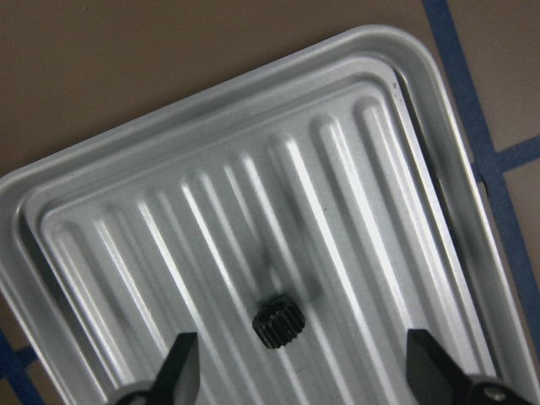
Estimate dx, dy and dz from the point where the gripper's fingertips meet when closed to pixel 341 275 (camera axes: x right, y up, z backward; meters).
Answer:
(0.020, 0.024, -0.020)

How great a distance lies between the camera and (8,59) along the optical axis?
0.525 ft

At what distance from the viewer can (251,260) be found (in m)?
0.177

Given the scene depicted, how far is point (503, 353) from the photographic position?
0.191m

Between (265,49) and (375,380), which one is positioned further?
(375,380)

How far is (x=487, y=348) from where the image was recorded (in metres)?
0.191

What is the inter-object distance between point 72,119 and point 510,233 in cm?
20.2

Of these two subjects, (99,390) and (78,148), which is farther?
(99,390)

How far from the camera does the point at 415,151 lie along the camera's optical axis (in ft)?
0.568

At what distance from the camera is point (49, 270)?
0.565ft

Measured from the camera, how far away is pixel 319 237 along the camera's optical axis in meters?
0.177

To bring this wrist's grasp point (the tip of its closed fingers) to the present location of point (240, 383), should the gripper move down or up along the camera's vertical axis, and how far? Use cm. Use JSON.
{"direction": "down", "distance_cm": 2.8}

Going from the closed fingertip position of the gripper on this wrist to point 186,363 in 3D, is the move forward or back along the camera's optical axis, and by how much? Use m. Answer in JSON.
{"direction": "back", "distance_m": 0.033}

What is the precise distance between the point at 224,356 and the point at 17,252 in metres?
0.102

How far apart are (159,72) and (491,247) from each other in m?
0.163

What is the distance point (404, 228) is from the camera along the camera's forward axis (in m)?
0.178

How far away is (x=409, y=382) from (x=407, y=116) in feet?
0.354

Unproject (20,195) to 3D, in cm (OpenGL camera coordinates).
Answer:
(-10.5, 0.3, -16.4)

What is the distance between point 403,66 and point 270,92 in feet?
0.188

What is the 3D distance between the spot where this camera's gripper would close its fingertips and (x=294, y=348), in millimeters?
27

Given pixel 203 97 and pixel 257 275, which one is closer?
pixel 203 97

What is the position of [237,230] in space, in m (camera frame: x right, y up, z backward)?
(-0.015, -0.013, -0.175)

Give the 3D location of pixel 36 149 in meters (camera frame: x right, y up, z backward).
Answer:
(-0.100, 0.022, -0.166)

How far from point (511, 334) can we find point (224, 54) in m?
0.184

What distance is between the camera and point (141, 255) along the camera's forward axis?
17.4cm
